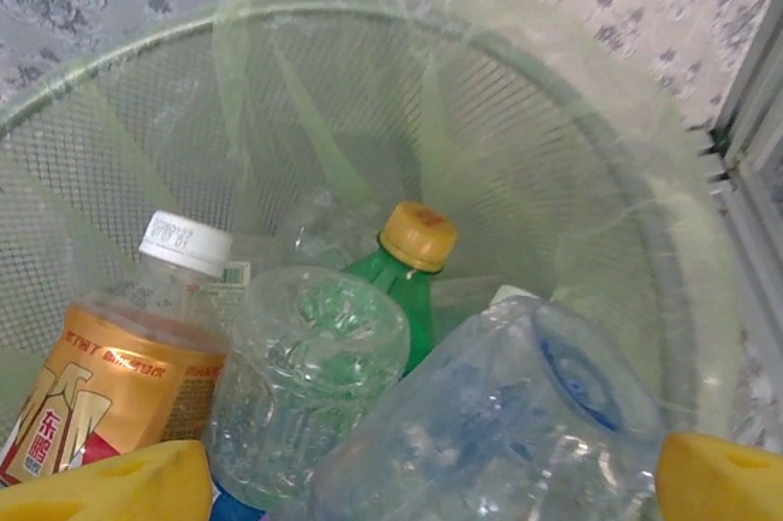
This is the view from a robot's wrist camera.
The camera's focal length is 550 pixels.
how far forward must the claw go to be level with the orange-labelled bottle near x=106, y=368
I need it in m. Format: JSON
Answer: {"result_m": 0.074}
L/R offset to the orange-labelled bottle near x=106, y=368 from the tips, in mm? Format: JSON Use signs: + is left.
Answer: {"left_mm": 104}
